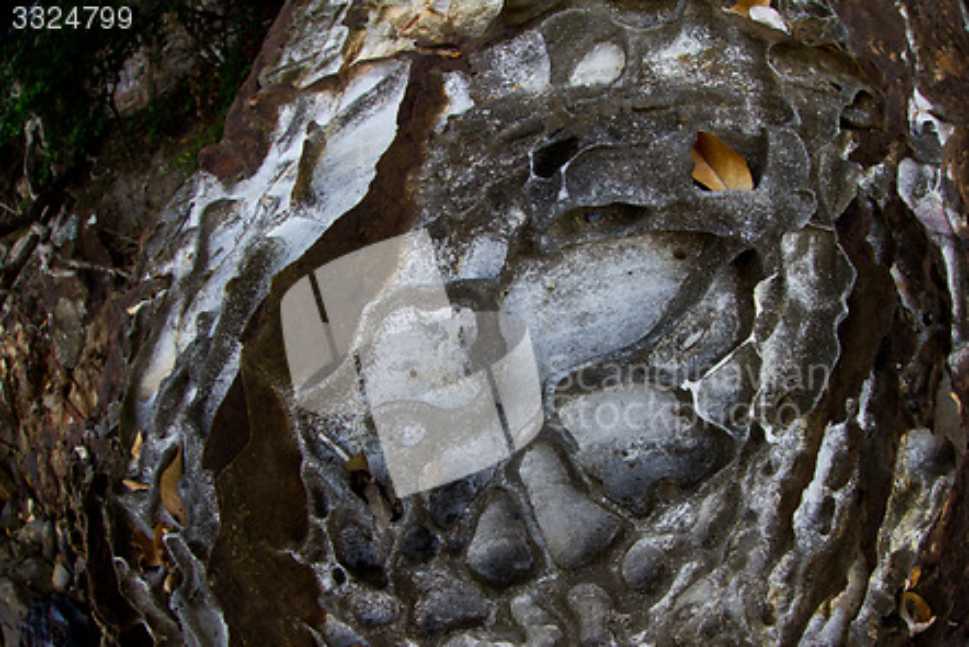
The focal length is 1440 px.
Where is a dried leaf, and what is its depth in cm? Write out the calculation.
Pixel: (174, 490)
Edge pixels: (176, 452), (178, 523)
Apparent size = sqrt((178 - 176)^2 + (523 - 452)^2) = 71 px
True size ≈ 8.0 cm
Distance from the camera = focal length * true size / apparent size = 1440 * 8.0 / 71 = 162.3 cm
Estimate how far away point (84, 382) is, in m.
1.76
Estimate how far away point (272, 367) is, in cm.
161.0
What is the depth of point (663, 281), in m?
1.66
